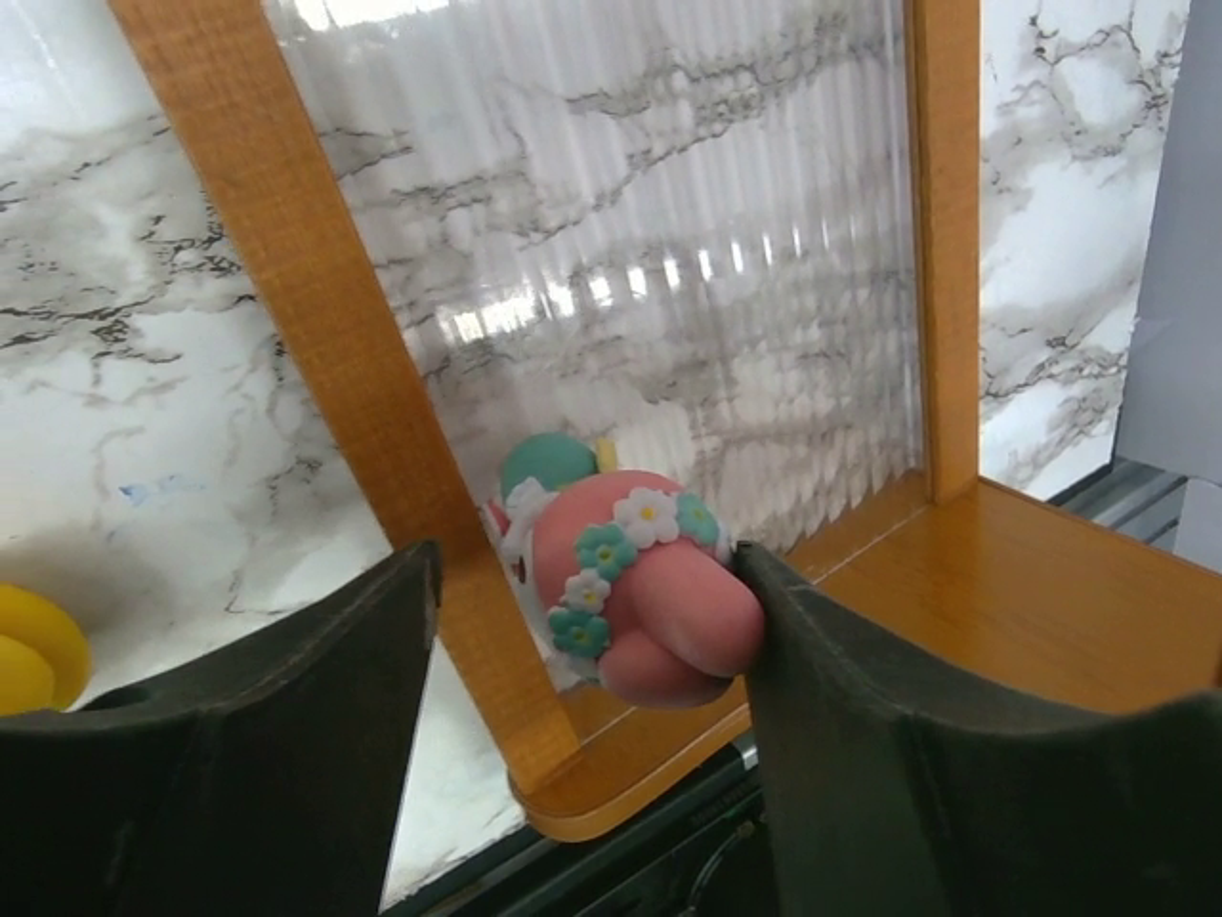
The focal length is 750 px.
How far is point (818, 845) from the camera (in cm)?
9.3
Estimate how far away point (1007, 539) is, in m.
0.237
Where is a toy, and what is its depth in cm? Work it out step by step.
Position in the image: (617, 554)
Edges: (548, 640), (694, 494)
Apparent span = √((694 − 548)² + (640 − 494)²) = 206 px
Actual span ≈ 3.7 cm
Depth = focal length × actual span ÷ apparent span = 750 × 3.7 ÷ 206 = 13.5 cm
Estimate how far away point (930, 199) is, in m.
0.213
